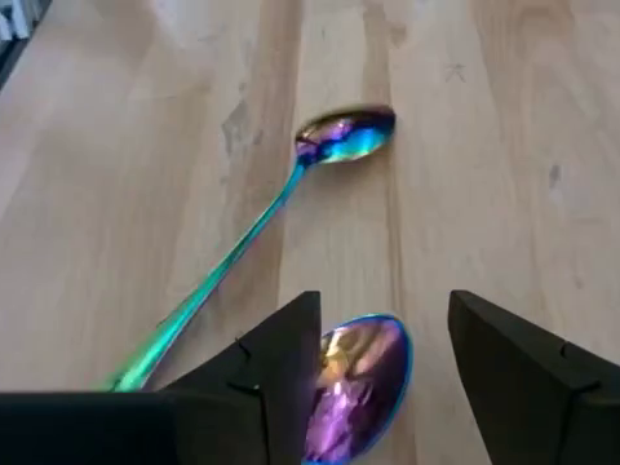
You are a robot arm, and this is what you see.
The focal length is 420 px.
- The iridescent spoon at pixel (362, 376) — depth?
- 0.117 meters
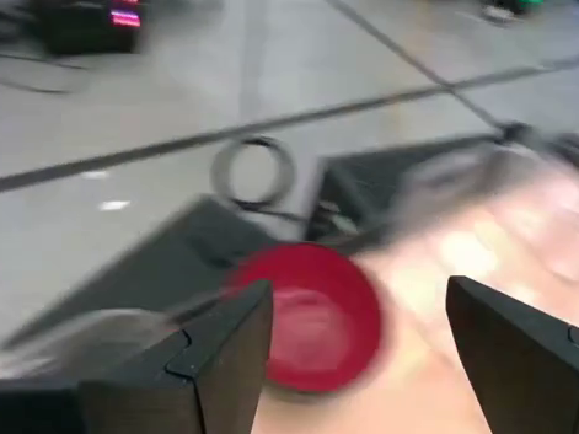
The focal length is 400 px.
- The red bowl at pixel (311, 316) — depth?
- 0.287 meters
